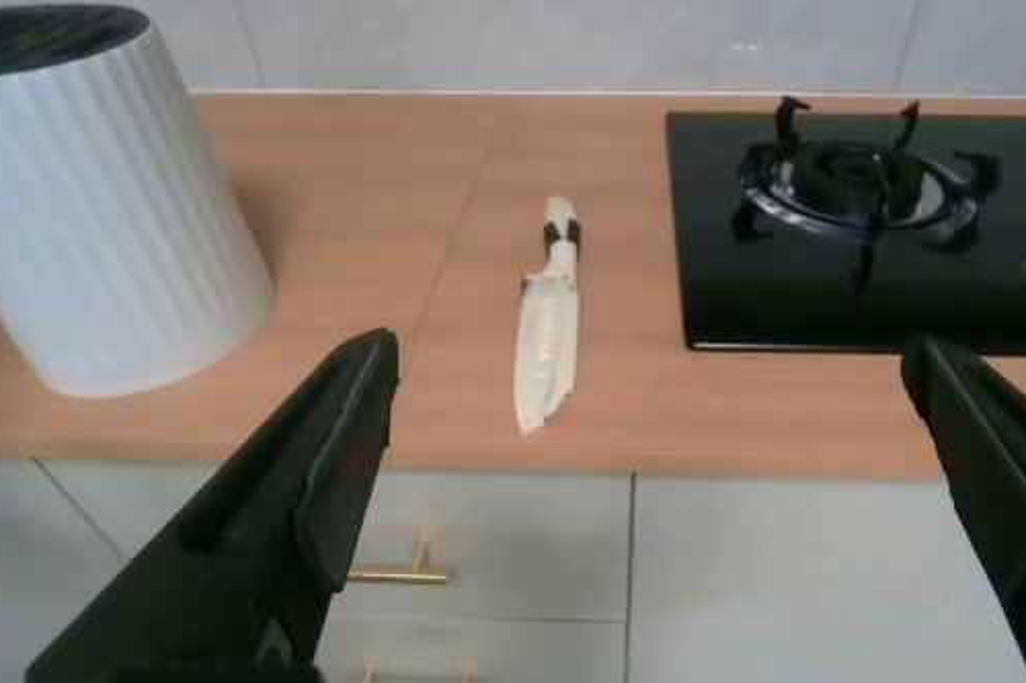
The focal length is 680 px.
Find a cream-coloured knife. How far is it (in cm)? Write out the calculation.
Position in the image: (544, 318)
Edges: (517, 314), (577, 318)
Size in the image = √((577 - 517)² + (318 - 314)²) = 60 px
True size ≈ 4.4 cm
Depth = focal length · true size / size in the image = 680 · 4.4 / 60 = 49.9 cm
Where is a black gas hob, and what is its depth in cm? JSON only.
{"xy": [938, 195], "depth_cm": 61.5}
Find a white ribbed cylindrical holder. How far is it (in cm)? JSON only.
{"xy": [103, 195], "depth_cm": 36.3}
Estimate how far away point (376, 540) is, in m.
0.52
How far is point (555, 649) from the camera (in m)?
0.67
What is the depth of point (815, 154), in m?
0.64
